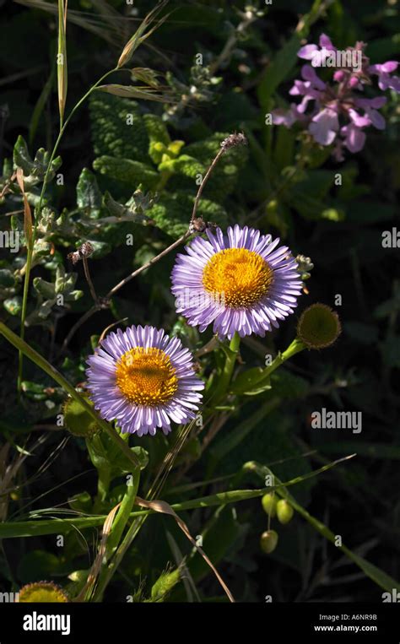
**Question:** Find the distance between point (237, 326) and the camera.
a: 25.5 inches
b: 9.3 inches
c: 15.4 inches
**Answer:** c

**Question:** Report the depth value at the flower stem at (227, 370).
a: 16.4 inches
b: 30.9 inches
**Answer:** a

**Question:** Of the daisy flower head at (235, 282) and point (308, 157), which sits deeper in the scene?
a: the daisy flower head at (235, 282)
b: point (308, 157)
**Answer:** b

**Question:** What's the camera's distance to the green stem at (37, 218)?
a: 15.9 inches
b: 25.0 inches
**Answer:** a

**Question:** What is the distance between point (308, 157) and the yellow flower center at (237, 277), measured point to point?
a: 4.6 inches
b: 2.2 inches
**Answer:** a

